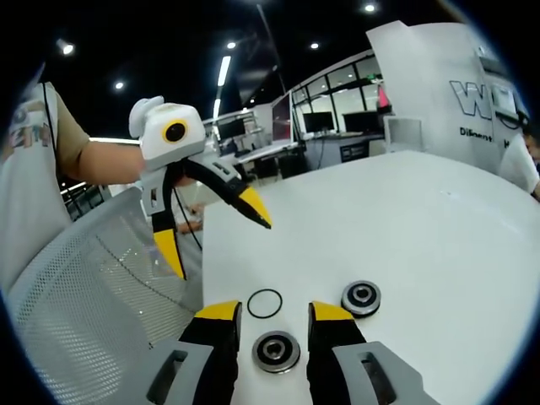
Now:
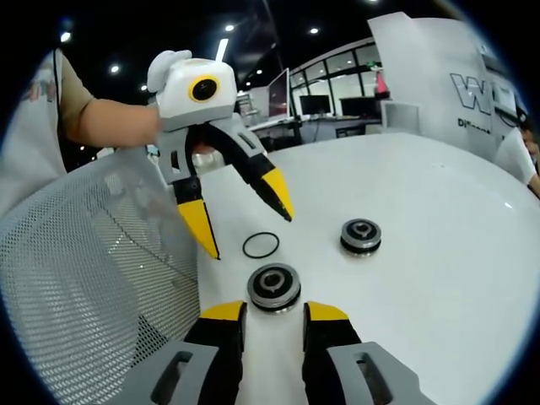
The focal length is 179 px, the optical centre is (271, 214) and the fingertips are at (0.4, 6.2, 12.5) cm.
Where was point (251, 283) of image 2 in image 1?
[256, 349]
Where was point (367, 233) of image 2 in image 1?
[367, 299]
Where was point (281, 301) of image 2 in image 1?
[283, 367]
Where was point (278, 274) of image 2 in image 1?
[280, 343]
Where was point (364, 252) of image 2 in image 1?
[363, 317]
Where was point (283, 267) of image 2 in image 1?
[284, 336]
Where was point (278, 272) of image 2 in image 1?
[280, 341]
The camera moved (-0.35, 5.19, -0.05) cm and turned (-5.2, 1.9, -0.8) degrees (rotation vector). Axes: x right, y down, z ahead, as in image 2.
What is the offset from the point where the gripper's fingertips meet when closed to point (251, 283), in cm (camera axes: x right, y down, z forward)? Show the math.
In image 1: (256, 349)
Lens distortion: too large to triangulate
Depth by eye ≈ 13.3 cm
Right of the camera ≈ -1.6 cm
Down from the camera ≈ 5.4 cm
From the fingertips = (right, down, depth) - fingertips = (-1.6, 5.4, 13.3) - (0.4, 6.2, 12.5) = (-2.0, -0.8, 0.8) cm
Would closing now pinch that exact spot? maybe
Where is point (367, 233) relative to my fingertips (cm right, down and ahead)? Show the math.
In image 1: (367, 299)
Lens distortion: too large to triangulate
Depth by eye ≈ 15.1 cm
Right of the camera ≈ 9.0 cm
Down from the camera ≈ 1.8 cm
From the fingertips = (right, down, depth) - fingertips = (9.0, 1.8, 15.1) - (0.4, 6.2, 12.5) = (8.6, -4.4, 2.6) cm
Would closing now pinch that exact spot? no
